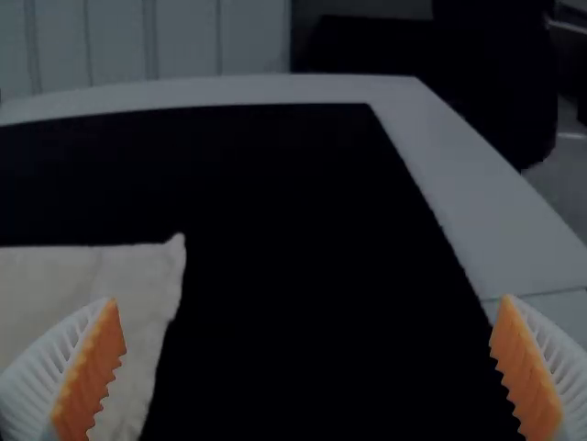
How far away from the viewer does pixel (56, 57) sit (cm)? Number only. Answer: 312.4
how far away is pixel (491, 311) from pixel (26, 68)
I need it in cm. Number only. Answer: 375.9
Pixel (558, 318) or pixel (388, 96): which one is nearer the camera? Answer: pixel (558, 318)
